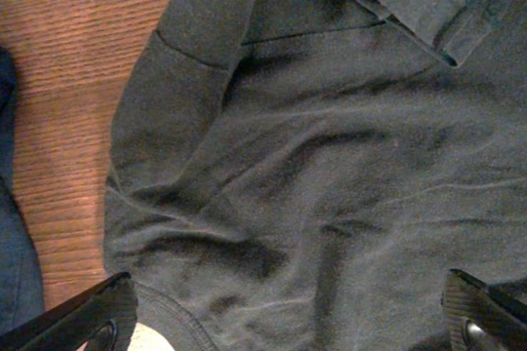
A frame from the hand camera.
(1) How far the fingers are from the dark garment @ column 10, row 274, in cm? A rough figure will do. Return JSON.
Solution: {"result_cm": 17}
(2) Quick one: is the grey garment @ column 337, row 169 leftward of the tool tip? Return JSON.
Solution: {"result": false}
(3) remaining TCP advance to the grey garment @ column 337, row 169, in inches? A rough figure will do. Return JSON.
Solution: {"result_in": 3}
